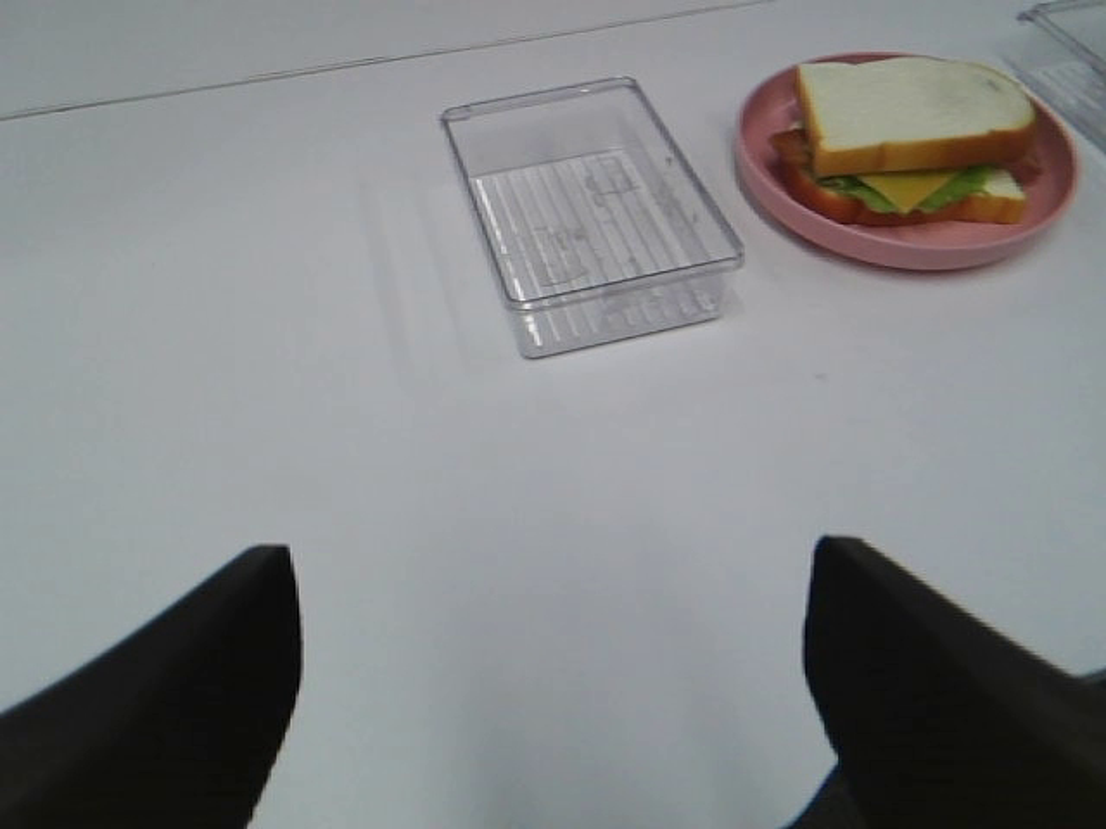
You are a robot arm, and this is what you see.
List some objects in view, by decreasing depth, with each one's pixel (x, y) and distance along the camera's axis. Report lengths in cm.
- clear plastic basket: [1061, 54], 66.6 cm
- pink plate: [773, 107], 60.1 cm
- clear plastic basket: [597, 228], 54.5 cm
- sandwich: [892, 140], 50.3 cm

